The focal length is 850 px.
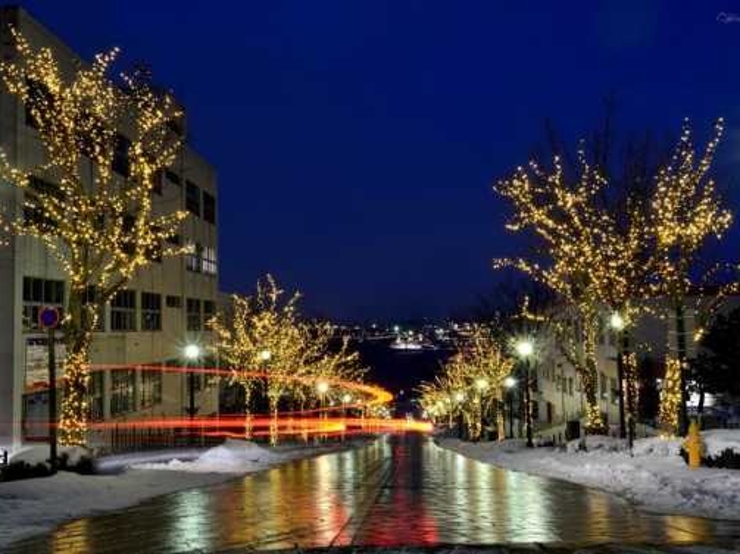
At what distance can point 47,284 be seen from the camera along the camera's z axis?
3649 cm

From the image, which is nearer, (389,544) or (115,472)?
(389,544)

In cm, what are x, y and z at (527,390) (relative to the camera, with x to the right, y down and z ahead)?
(751, 541, 4071)

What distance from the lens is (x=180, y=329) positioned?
186 ft

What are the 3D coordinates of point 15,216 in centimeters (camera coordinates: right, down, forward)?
(-1387, -236, 3308)

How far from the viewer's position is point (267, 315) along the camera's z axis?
180 feet

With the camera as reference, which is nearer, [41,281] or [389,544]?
[389,544]

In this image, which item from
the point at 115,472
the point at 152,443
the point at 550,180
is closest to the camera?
the point at 115,472

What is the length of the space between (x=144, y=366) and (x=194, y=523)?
36102 millimetres

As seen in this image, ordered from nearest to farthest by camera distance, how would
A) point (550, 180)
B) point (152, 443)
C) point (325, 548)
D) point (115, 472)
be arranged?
point (325, 548) → point (115, 472) → point (550, 180) → point (152, 443)

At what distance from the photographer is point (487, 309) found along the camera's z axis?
252ft

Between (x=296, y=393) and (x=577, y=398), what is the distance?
2459 centimetres

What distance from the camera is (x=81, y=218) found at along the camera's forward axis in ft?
79.6

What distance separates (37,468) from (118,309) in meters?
26.4

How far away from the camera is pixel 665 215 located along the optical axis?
2961 centimetres

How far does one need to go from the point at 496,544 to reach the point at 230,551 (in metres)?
3.51

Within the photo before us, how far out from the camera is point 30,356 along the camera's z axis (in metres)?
33.9

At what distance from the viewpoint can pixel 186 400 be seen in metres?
59.2

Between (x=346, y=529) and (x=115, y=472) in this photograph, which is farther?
(x=115, y=472)

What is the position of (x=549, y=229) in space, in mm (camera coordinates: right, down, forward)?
(7062, -1852, 33576)

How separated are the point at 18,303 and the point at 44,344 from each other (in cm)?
246

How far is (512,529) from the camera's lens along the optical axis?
502 inches

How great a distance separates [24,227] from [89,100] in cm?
1077
